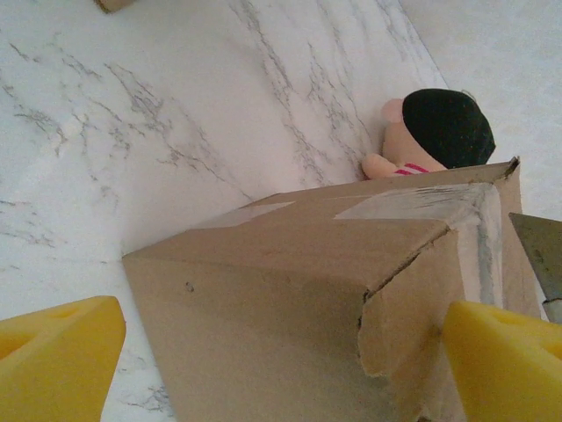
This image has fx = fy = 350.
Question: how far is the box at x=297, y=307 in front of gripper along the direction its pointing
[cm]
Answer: 0.5 centimetres

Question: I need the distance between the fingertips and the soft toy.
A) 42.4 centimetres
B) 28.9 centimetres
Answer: B

